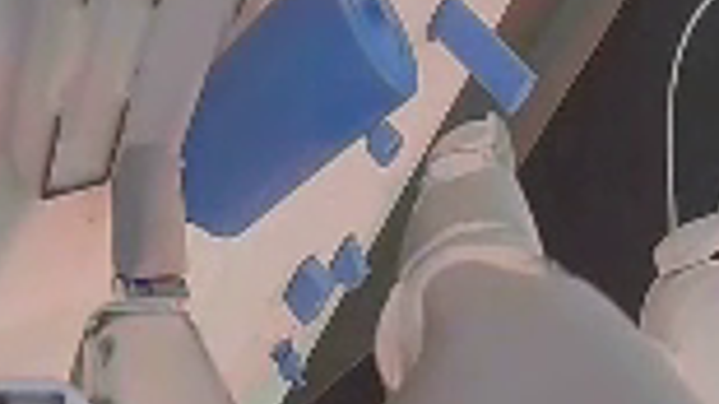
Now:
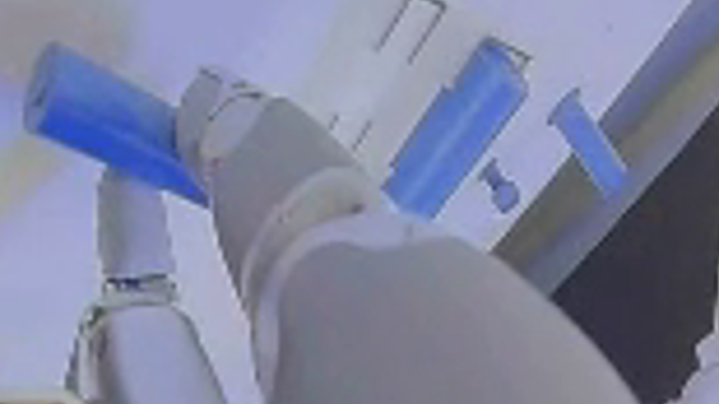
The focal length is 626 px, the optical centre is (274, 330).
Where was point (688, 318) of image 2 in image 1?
[635, 223]
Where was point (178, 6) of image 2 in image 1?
out of view
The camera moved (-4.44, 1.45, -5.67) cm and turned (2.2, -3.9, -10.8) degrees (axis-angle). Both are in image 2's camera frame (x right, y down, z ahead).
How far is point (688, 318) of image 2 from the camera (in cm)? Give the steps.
Match in image 1: (635, 223)
Lens distortion: too large to triangulate
Depth ~ 68.3 cm
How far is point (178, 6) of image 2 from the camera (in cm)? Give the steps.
Match in image 1: out of view, so can't triangulate
Depth ~ 13.2 cm
